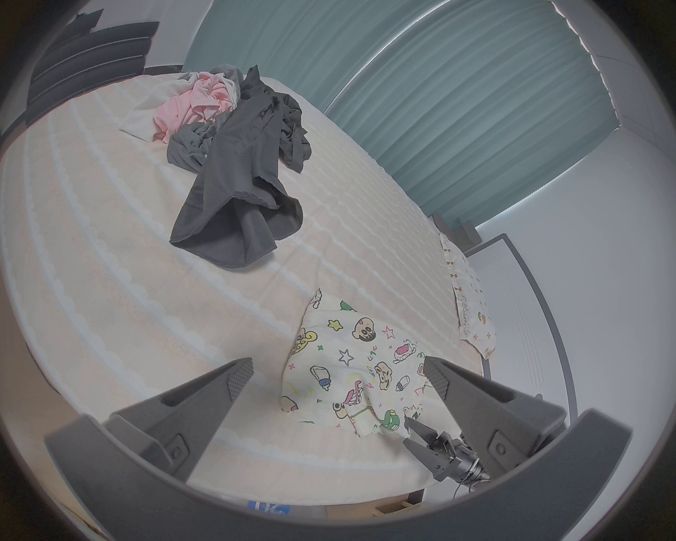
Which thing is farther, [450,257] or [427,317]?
[450,257]

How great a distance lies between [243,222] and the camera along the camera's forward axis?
229 millimetres

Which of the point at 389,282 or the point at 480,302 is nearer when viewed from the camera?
the point at 389,282

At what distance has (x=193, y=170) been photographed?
240 millimetres

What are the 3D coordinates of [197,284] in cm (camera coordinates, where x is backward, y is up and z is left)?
(-19.4, -1.7, 17.3)

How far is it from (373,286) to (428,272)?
0.421m

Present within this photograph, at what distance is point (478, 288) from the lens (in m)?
0.998

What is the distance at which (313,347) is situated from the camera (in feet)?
0.722

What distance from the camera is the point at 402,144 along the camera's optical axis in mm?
1210

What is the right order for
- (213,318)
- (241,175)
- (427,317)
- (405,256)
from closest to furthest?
(213,318) → (241,175) → (427,317) → (405,256)

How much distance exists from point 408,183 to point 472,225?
0.752 metres

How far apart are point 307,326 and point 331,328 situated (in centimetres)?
3.3

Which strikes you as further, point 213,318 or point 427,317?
point 427,317

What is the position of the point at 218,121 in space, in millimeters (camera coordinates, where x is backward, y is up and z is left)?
(-261, 298, 235)

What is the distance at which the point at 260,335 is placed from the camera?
8.61 inches

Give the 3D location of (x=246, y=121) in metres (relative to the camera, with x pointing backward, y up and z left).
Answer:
(-0.267, 0.286, 0.172)

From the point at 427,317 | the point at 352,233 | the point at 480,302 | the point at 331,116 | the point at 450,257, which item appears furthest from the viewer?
the point at 331,116

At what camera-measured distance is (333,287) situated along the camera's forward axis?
1.111 feet

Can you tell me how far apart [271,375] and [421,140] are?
1649 mm

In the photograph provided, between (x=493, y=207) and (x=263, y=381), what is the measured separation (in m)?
2.065

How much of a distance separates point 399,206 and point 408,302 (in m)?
0.601

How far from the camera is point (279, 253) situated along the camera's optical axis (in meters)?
0.298

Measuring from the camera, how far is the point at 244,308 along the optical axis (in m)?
0.222
